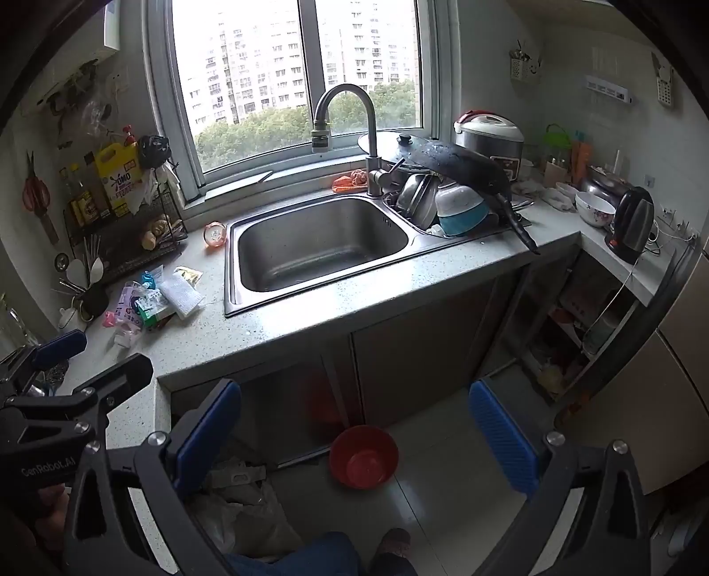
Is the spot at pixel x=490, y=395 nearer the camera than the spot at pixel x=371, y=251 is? Yes.
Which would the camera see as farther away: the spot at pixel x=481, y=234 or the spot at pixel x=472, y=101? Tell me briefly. Looks like the spot at pixel x=472, y=101.
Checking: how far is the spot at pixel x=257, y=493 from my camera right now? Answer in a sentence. The depth is 66.5 cm.
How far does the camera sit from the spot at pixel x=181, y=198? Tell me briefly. Close to 67.7 cm.
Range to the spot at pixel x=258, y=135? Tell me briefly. About 73.1 cm from the camera.
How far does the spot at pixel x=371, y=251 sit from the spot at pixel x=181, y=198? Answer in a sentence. My estimate is 63.7 cm.
